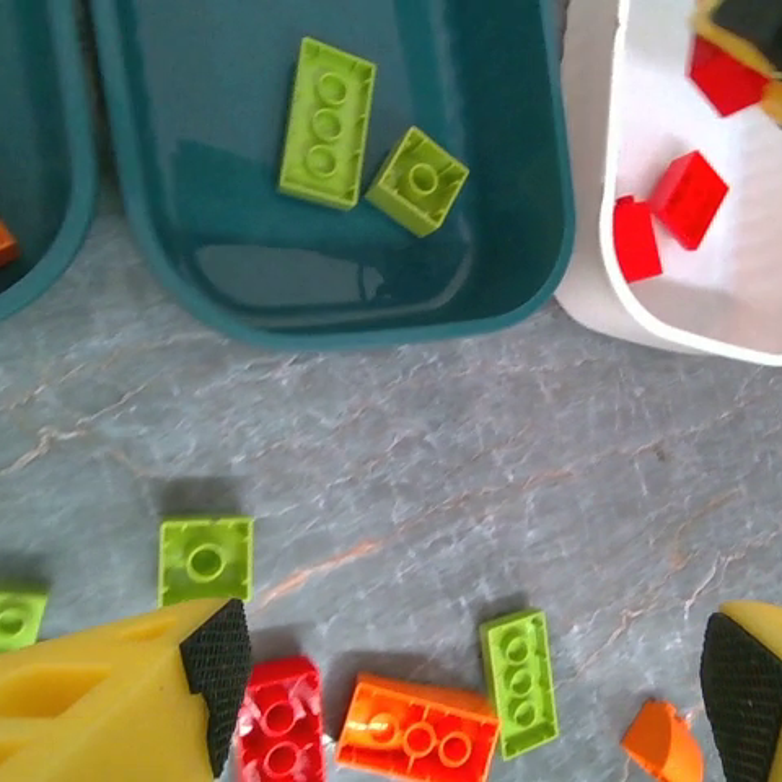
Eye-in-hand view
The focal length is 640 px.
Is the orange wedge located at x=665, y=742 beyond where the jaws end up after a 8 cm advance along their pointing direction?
Yes
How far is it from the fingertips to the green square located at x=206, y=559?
174 mm
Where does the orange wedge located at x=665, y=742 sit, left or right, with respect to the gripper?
Right
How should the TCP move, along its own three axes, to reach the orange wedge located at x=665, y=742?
Right: 100 mm; down: 237 mm; forward: 152 mm
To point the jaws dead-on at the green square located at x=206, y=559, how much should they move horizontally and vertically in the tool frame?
Left: 99 mm; down: 86 mm
